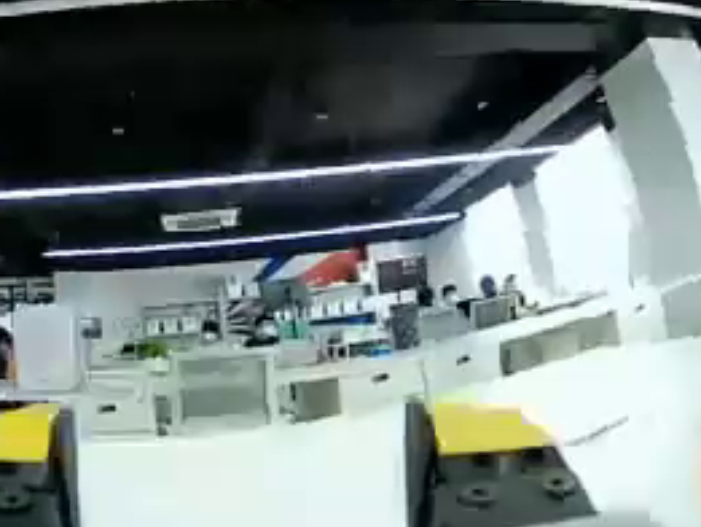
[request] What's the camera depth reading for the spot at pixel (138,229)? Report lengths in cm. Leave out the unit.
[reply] 456
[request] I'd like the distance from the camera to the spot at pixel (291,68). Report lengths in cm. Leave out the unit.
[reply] 336
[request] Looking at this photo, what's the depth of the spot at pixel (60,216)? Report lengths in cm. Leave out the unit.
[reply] 428
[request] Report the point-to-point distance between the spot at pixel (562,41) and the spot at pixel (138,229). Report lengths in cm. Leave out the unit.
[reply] 366
